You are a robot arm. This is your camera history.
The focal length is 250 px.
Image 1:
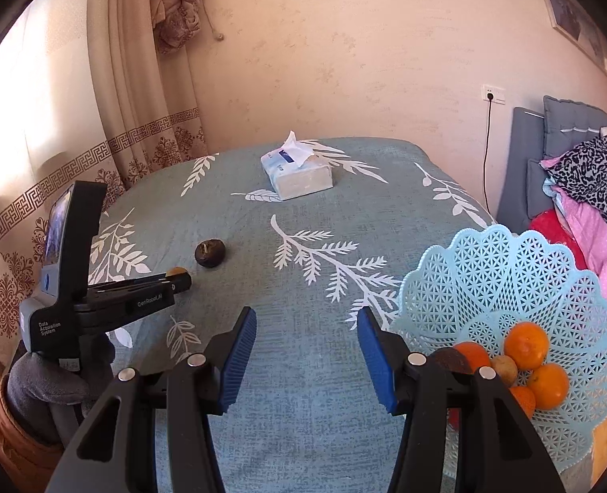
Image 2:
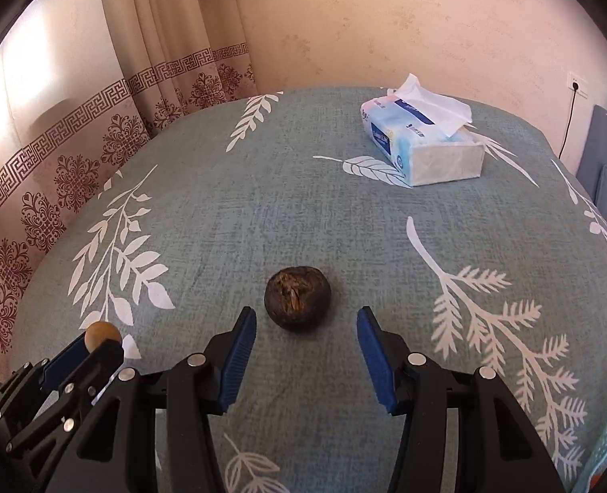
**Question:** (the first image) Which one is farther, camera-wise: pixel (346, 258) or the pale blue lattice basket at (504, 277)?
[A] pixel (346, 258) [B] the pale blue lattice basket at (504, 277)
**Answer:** A

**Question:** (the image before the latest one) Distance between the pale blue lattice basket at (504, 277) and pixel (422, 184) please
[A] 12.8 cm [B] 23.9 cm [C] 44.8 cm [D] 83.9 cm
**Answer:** B

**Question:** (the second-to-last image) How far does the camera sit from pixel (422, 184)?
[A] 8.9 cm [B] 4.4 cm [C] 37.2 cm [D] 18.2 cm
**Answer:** C

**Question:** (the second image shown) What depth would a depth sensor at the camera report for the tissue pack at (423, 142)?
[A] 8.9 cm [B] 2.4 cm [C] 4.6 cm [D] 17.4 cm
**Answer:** D

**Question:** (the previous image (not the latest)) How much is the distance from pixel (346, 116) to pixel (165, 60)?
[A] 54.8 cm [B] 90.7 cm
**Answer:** B

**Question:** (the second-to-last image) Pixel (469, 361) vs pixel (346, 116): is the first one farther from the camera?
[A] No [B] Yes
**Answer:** A

